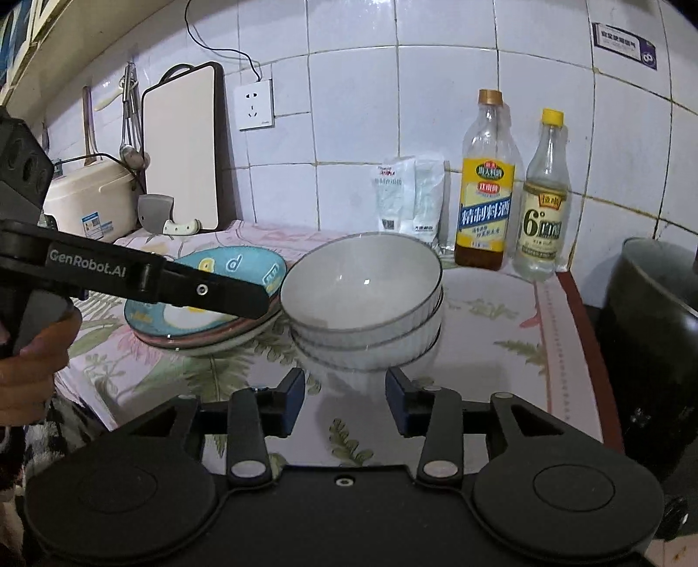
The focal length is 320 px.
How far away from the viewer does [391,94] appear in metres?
0.424

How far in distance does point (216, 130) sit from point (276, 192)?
18.5cm

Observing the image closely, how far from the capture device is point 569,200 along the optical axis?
0.392 meters

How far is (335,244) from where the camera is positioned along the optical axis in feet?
0.917

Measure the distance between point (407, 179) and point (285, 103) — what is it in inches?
10.33

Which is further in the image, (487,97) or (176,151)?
(176,151)

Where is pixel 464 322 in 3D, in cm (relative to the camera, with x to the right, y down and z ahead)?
(13.4, 2.1, 34.5)

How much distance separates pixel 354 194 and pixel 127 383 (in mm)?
450

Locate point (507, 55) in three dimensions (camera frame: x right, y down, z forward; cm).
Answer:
(23.4, -35.6, 31.9)

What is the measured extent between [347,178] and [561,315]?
0.399m

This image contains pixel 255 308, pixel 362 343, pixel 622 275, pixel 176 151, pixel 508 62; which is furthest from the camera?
pixel 176 151

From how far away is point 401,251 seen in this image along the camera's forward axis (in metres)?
0.264

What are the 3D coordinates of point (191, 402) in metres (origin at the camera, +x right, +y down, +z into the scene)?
(-0.044, 0.028, 0.083)

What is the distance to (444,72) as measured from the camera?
14.69 inches

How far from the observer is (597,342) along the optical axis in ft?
0.954

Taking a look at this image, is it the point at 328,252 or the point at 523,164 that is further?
the point at 523,164

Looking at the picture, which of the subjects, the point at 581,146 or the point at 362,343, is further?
the point at 581,146

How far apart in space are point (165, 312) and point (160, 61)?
64.6 cm

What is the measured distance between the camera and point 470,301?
1.243 feet

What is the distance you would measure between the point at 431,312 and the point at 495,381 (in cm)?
11.9

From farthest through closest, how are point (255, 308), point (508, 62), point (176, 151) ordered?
point (176, 151), point (508, 62), point (255, 308)

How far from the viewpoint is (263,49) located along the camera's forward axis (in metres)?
0.443

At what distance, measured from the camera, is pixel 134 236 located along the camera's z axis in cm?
66.9
